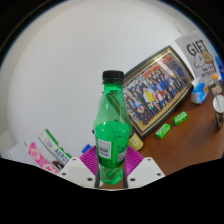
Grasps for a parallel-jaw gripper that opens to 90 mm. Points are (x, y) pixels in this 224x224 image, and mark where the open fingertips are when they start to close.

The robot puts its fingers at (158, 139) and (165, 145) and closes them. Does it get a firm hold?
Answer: No

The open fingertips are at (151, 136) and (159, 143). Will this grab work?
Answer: No

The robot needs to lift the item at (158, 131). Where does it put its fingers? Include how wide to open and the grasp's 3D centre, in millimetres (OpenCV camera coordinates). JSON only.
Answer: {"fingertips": [[154, 134], [164, 138]], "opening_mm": 79, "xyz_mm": [239, 124, 384]}

